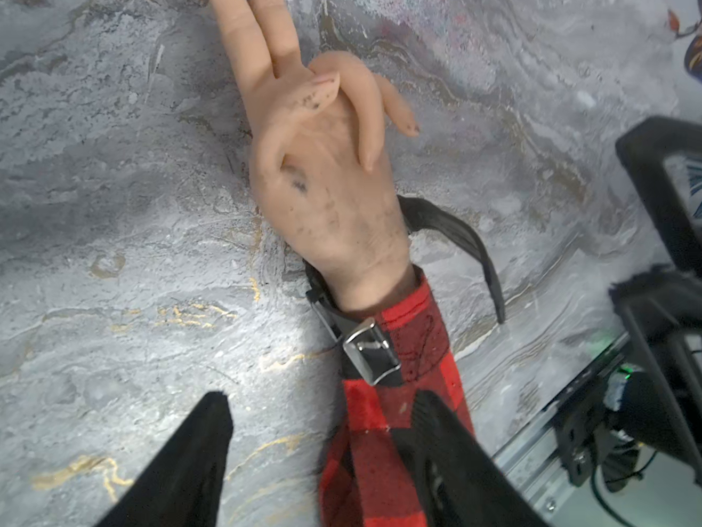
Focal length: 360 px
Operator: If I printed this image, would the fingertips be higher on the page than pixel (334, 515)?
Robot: yes
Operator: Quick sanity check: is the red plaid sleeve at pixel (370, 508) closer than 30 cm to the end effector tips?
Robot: yes
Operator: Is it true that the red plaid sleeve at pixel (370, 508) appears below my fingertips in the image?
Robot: yes
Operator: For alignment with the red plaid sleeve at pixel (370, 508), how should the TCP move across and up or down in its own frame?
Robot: right 2.5 cm, down 11.7 cm
